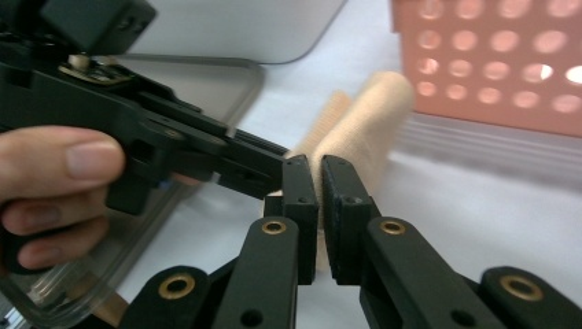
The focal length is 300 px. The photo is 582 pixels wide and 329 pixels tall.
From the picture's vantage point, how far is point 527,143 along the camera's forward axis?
15.3 centimetres

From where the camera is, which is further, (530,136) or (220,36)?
(220,36)

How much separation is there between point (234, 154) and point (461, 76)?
0.394 ft

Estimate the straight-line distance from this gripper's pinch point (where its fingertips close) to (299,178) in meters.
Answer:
0.026

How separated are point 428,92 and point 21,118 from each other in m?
0.188

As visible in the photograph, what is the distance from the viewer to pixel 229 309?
0.156 feet

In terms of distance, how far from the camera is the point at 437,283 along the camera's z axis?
0.174 feet

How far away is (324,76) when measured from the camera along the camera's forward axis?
0.236 meters

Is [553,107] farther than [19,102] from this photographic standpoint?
Yes

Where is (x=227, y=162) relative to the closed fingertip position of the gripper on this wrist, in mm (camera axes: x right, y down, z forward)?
(-38, -9, 26)

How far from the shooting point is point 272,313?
4.7 centimetres

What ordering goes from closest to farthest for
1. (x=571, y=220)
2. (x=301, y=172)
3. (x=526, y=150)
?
(x=301, y=172)
(x=571, y=220)
(x=526, y=150)

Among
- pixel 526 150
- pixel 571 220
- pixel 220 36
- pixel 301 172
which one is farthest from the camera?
pixel 220 36

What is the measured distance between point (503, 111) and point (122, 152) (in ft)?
0.594

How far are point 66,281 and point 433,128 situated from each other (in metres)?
0.239

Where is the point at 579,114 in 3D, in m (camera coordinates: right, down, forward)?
(0.133, -0.023, 0.136)

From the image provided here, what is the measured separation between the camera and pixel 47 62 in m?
0.118

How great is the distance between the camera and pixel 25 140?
9.5 centimetres

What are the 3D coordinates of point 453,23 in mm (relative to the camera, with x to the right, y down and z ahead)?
(72, -62, 130)

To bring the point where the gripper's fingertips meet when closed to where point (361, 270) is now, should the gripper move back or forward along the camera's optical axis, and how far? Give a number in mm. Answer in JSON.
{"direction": "back", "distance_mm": 37}

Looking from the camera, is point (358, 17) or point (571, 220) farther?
point (358, 17)

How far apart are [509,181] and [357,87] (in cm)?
11.3

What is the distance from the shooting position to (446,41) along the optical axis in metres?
0.139

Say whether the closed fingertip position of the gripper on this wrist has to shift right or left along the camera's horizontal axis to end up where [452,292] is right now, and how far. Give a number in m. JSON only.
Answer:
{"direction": "right", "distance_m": 0.019}

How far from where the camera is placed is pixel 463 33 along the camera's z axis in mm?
132

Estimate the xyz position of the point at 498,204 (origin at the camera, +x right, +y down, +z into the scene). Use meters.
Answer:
(0.098, 0.019, 0.139)

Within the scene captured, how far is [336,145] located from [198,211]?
0.120 metres
